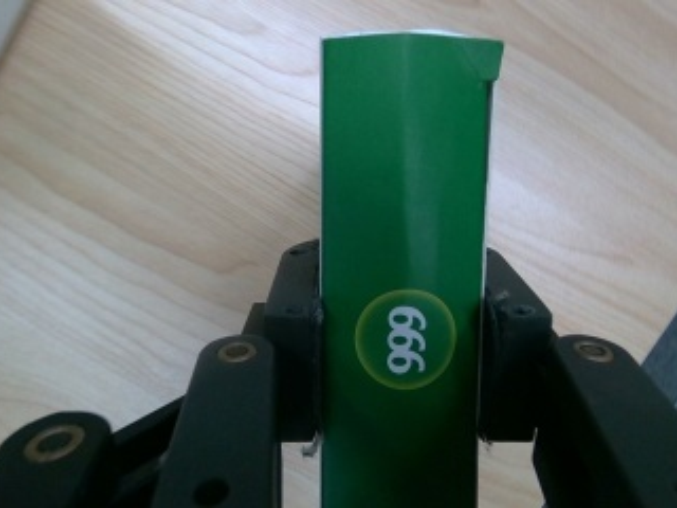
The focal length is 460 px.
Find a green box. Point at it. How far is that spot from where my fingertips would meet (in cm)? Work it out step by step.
Where the fingertips would meet: pixel (386, 280), depth ≈ 11.2 cm
Green box: pixel (409, 81), depth ≈ 7.5 cm
Ahead = object depth - fingertip depth = 7.5 - 11.2 = -3.7 cm
Right of the fingertips ≈ 0.1 cm
Down from the fingertips ≈ -3.5 cm
Distance = sqrt(ahead^2 + right^2 + down^2) = sqrt((-3.7)^2 + 0.1^2 + (-3.5)^2) = 5.1 cm
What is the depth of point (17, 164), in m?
0.213
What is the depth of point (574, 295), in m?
0.231
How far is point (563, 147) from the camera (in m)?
0.221
